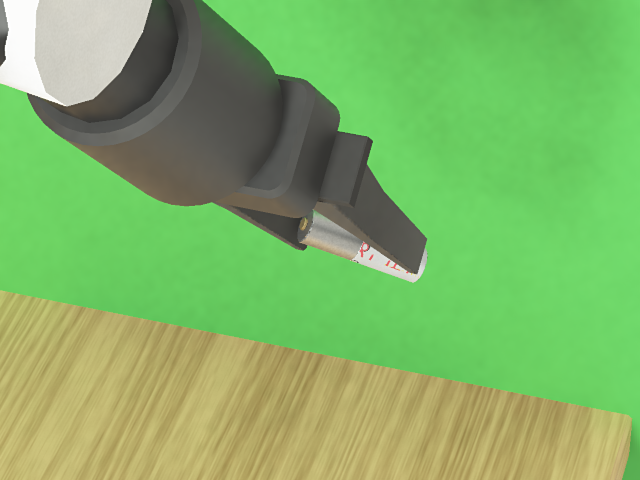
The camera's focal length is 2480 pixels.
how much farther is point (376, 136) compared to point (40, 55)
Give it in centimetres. Estimated 51.4 centimeters.
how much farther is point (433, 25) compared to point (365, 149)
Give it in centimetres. Estimated 29.6 centimeters.
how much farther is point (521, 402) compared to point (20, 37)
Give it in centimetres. Estimated 59.2 centimeters.
